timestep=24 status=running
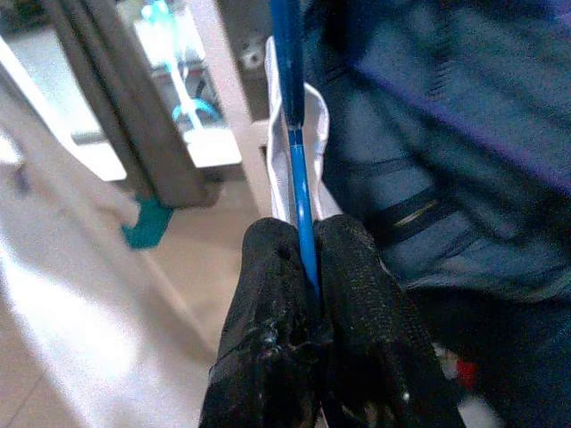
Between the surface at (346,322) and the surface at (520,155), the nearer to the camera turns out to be the surface at (346,322).
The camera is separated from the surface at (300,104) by 0.088 m.
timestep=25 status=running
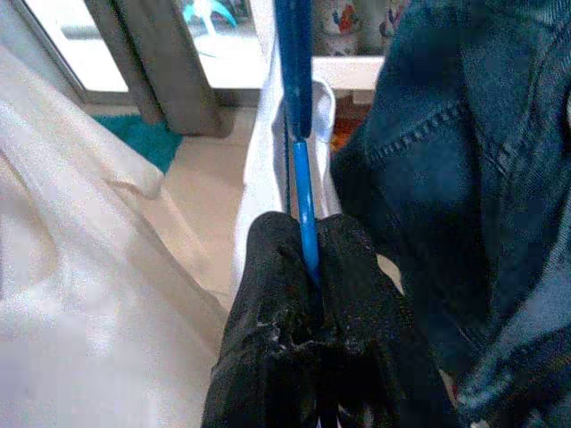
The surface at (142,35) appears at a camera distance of 1.037 m.
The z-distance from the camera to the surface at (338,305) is 0.062 m.
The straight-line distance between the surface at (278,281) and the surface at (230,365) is 0.017 m.
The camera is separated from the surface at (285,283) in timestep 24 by 0.067 m.
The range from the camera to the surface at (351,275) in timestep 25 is 0.068 m.
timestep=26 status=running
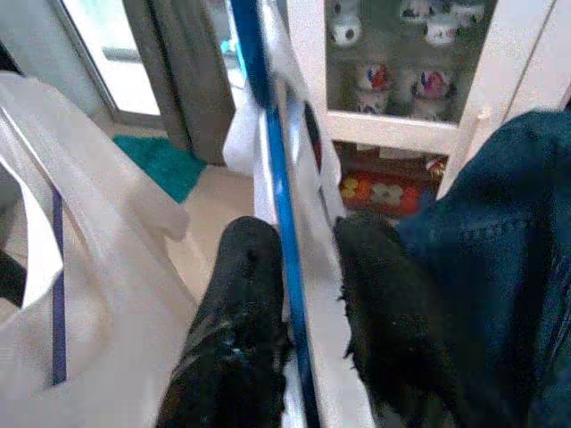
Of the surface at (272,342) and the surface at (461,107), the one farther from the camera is the surface at (461,107).
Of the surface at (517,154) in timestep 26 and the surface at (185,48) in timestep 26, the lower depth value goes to the surface at (517,154) in timestep 26.
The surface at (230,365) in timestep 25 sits 0.056 m from the camera.
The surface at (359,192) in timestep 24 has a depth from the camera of 0.267 m.
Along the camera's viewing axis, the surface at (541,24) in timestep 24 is 0.166 m out.
